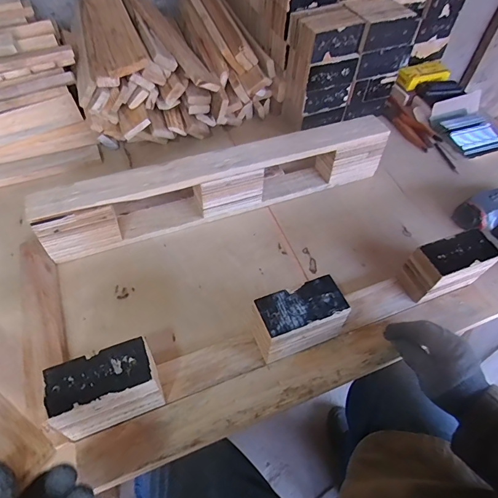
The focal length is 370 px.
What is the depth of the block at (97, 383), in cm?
46.3
